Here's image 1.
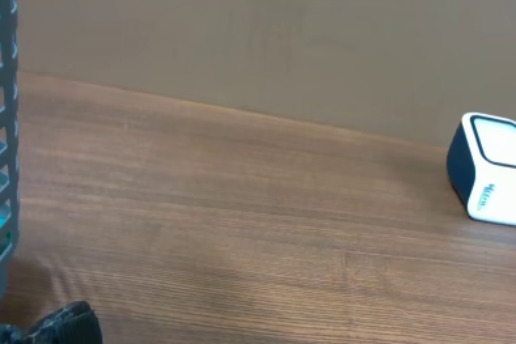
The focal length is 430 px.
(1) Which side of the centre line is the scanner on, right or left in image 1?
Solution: right
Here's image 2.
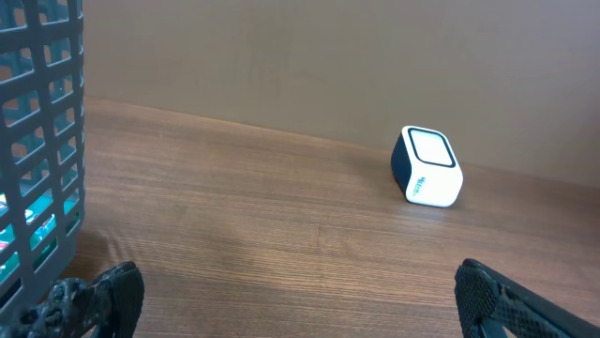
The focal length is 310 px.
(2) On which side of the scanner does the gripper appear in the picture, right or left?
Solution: left
